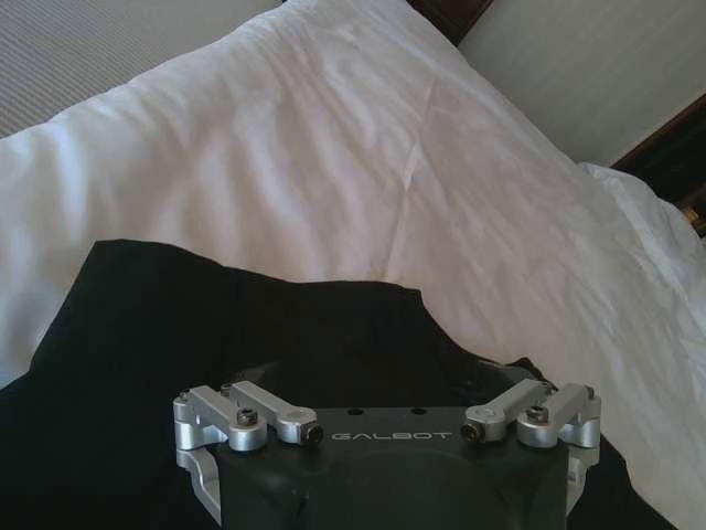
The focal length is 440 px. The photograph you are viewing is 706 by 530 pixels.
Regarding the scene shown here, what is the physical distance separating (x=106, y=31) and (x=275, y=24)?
10.68 inches

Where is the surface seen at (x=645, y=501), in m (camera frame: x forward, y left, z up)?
(0.479, -0.325, -0.257)

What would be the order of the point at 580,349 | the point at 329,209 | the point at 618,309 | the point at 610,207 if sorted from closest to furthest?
the point at 329,209 < the point at 580,349 < the point at 618,309 < the point at 610,207

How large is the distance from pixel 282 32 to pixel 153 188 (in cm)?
44.6

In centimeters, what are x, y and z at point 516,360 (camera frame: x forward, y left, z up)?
(47.0, -17.7, -9.8)

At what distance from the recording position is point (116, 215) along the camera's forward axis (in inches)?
11.42

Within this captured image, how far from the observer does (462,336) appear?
17.10 inches

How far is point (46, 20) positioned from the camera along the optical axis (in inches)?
24.23

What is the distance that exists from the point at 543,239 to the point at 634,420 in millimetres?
307

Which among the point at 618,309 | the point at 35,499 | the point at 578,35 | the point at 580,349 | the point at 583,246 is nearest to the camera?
the point at 35,499

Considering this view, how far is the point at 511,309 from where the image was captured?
529 mm

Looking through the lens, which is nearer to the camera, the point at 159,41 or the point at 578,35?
the point at 159,41

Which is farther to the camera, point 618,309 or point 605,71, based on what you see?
point 605,71

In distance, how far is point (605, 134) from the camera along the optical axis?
3.150 m

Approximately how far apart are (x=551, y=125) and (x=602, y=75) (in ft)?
1.420

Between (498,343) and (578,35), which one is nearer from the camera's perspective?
(498,343)

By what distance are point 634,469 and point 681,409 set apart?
0.235 metres

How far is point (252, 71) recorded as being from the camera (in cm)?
51.5

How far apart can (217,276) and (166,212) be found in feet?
0.225

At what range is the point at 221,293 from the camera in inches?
11.46

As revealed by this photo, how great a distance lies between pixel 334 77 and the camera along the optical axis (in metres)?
0.660

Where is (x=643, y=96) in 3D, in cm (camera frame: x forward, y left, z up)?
(295.5, -198.7, 119.2)

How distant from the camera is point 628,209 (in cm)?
135.2
